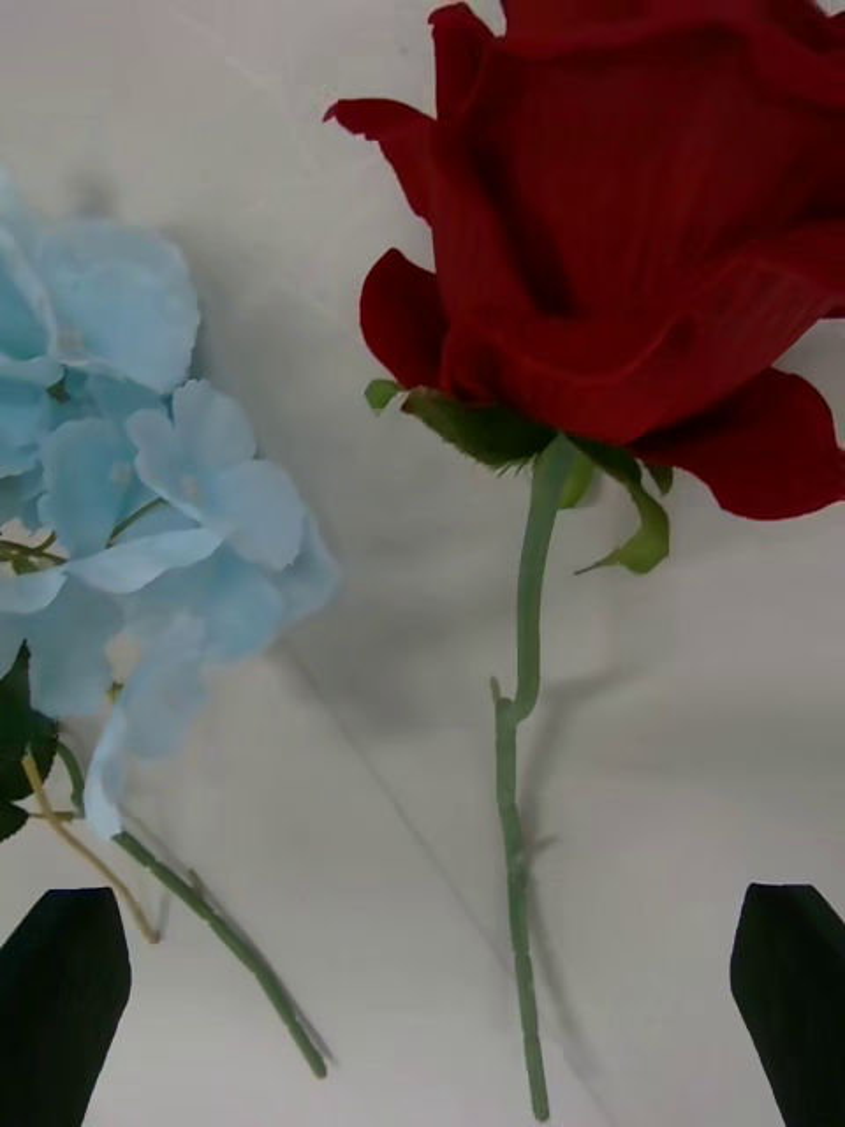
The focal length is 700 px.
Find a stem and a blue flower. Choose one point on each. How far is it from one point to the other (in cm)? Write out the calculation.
Stem: pixel (506, 768), depth: about 19.6 cm
Blue flower: pixel (206, 460), depth: about 15.7 cm
Difference in the image plane: about 11.0 cm
Depth difference = 19.6 - 15.7 = 3.9 cm
Total distance = sqrt(difference in the image plane^2 + depth difference^2) = sqrt(11.0^2 + 3.9^2) = 11.7 cm
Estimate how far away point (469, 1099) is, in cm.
28.0
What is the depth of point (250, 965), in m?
0.295
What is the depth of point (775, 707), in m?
0.158
